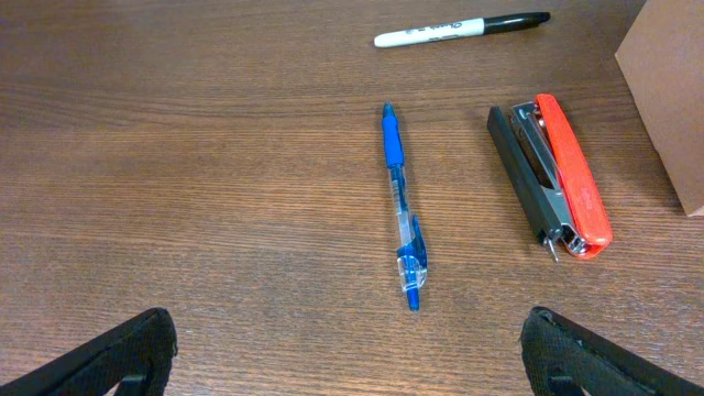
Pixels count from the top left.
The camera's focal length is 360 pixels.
### After a top-bottom mirror of this image, would the stapler sit in the right or left half?
[1] right
[2] left
1

### When adding a border on one side to centre the stapler, which side gets the border, right or left?
[1] right
[2] left
1

